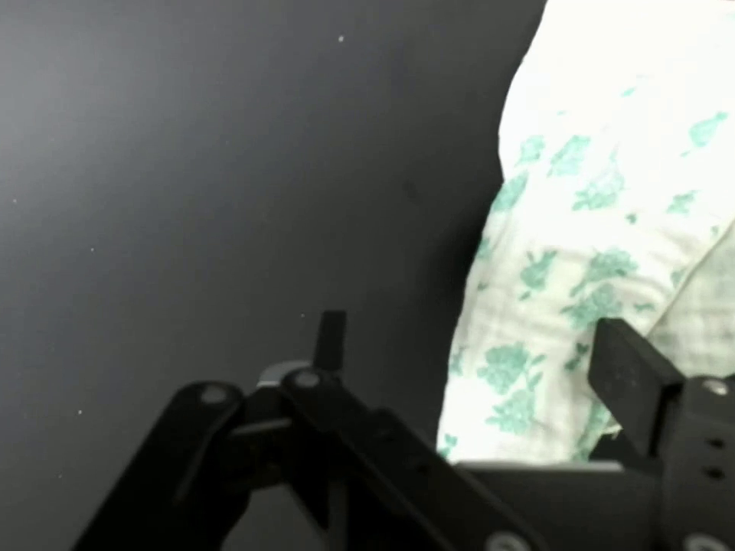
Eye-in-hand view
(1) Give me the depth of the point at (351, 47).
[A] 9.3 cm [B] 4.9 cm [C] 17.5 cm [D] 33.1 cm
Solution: C
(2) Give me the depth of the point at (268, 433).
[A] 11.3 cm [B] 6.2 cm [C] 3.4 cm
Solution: A
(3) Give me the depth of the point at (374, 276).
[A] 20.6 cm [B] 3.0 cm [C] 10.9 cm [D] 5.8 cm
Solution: A
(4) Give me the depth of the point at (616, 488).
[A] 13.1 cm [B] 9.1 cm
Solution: B
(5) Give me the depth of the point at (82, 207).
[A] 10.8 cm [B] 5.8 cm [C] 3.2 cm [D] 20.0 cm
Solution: D
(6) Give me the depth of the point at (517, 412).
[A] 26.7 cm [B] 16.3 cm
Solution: B
